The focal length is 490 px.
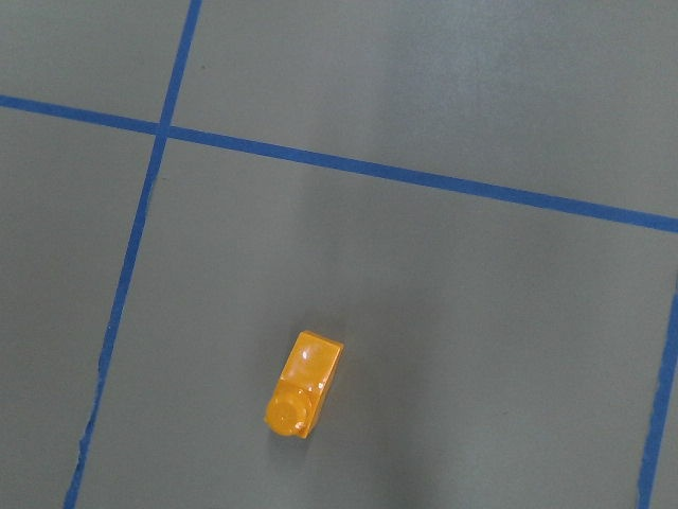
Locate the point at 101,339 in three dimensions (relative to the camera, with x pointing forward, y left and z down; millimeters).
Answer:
(391, 191, 69)

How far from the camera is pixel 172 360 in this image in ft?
1.250

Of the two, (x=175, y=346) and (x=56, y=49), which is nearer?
(x=175, y=346)

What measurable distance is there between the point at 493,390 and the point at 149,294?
0.884 feet

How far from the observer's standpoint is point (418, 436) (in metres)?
0.350

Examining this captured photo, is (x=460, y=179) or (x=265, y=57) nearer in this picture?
(x=460, y=179)

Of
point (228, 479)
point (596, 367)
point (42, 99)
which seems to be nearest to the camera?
point (596, 367)

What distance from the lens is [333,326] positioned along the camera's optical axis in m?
0.365

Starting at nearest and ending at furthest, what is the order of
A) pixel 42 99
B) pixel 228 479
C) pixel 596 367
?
pixel 596 367, pixel 228 479, pixel 42 99

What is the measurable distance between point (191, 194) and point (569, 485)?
0.347 metres

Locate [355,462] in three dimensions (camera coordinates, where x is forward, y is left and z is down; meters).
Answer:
(0.355, -0.011, 0.152)

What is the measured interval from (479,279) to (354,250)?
0.305ft

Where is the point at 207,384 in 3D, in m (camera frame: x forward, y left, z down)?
(0.375, 0.102, 0.101)

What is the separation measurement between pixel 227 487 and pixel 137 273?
0.179m

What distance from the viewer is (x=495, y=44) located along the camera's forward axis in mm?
365

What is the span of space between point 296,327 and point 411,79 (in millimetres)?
207

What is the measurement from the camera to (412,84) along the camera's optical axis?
0.371m

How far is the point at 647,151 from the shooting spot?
1.126ft

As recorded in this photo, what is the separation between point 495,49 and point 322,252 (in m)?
0.199

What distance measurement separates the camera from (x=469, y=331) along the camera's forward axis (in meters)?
0.350

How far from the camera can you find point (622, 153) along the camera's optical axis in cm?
34.6

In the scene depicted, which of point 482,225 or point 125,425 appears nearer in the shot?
point 482,225

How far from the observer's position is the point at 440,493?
0.345 meters
